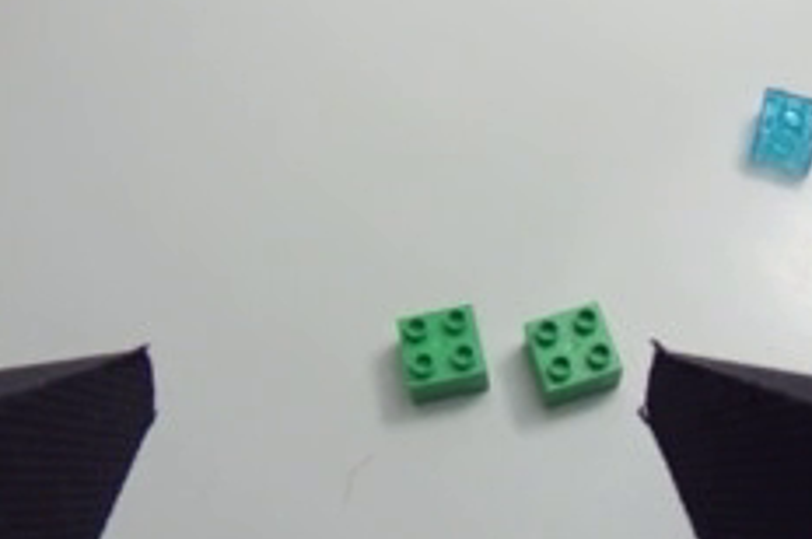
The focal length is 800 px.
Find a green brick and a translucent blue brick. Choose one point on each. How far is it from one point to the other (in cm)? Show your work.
Green brick: pixel (442, 351), depth ≈ 30.5 cm
Translucent blue brick: pixel (785, 148), depth ≈ 34.2 cm
Offset across the image ≈ 18.3 cm
Depth offset = 34.2 - 30.5 = 3.7 cm
Straight-line distance = √(offset across the image² + depth offset²) = √(18.3² + 3.7²) = 18.7 cm
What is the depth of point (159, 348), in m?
0.35
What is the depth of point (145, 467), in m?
0.31
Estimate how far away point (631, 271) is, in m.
0.33
